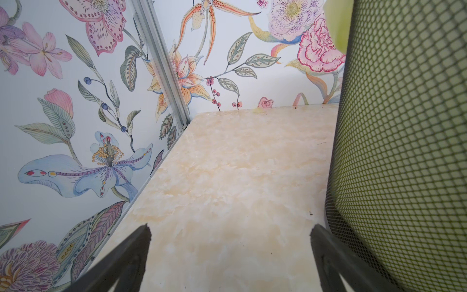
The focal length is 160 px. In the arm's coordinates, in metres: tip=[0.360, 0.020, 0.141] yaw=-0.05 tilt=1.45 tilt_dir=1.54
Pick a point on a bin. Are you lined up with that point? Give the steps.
Bin: at (404, 151)
Where the gripper would land if lowered vertically: below the picture
Gap right in the picture ≈ 0.114 m
Gap up in the picture ≈ 0.032 m
Picture right, in the arm's axes = (cos(yaw), sin(yaw)) = (cos(-0.05), sin(-0.05)) = (0.999, -0.050)
Picture up, in the arm's axes = (-sin(yaw), cos(yaw)) = (0.050, 0.999)
Move = gap right · picture right + gap up · picture up = 0.114 · (0.999, -0.050) + 0.032 · (0.050, 0.999) = (0.115, 0.026) m
Target = tip + move = (0.360, 0.020) + (0.115, 0.026) = (0.475, 0.046) m
Distance to move = √(0.115² + 0.026²) = 0.118 m
Lined up (within 0.02 m)? 0.118 ≥ 0.02, so no
